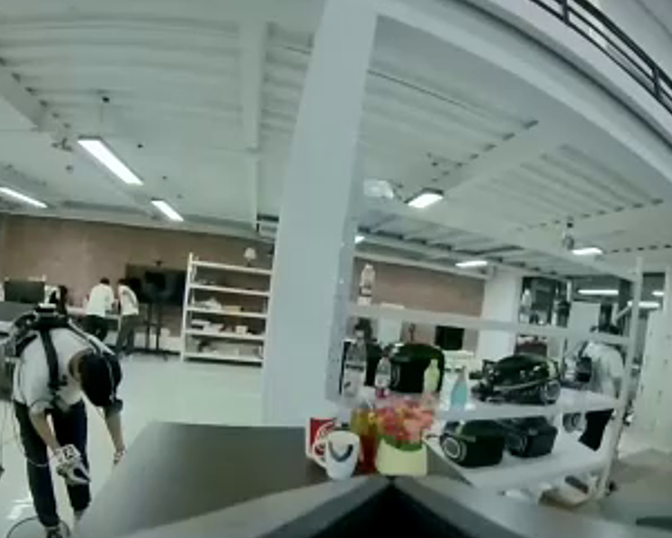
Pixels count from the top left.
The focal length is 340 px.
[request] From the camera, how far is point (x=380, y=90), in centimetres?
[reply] Close to 197.6 centimetres.
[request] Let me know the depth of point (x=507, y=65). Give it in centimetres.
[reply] Point (x=507, y=65) sits about 126.6 centimetres away.
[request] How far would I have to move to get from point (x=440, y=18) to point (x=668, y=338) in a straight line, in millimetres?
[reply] Close to 4579 millimetres.
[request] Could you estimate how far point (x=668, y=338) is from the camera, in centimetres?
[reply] Somewhere near 298.8 centimetres.
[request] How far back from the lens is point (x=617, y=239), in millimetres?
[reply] Roughly 3641 millimetres from the viewpoint.
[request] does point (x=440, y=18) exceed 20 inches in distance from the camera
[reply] Yes.
